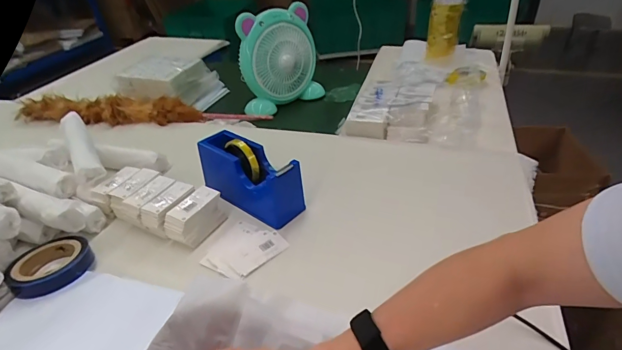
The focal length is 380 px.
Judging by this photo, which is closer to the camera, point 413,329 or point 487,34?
point 413,329

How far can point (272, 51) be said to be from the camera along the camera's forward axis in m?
0.979

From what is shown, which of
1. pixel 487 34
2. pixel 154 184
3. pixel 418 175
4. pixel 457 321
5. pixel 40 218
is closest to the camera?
pixel 457 321

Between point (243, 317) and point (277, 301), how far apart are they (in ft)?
0.137

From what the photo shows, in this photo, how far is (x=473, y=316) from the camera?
0.318 m

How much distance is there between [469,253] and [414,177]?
53.9 cm

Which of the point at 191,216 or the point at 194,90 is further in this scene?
the point at 194,90

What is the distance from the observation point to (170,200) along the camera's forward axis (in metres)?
0.634

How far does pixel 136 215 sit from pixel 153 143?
39.1 cm

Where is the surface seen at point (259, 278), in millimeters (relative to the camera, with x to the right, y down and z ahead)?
(-79, 160, 587)

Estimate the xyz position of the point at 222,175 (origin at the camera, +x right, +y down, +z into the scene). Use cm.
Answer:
(-16.0, 0.1, 68.6)

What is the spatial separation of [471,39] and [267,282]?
1125mm

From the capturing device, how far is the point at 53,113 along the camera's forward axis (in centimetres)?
96.4

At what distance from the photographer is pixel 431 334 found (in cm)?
33.0

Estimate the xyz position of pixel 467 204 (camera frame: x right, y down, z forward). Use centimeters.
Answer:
(35.9, 6.7, 87.0)

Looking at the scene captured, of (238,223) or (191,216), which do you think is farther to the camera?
(238,223)

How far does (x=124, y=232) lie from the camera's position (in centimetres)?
64.3

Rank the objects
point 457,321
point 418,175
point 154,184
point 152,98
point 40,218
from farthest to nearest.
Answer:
point 152,98
point 418,175
point 154,184
point 40,218
point 457,321

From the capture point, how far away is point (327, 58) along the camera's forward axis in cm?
258.5

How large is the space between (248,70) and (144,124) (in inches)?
12.03

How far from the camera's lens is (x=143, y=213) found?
612 mm

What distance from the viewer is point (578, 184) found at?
1.305m

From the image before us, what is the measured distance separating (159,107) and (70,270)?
53.6 cm
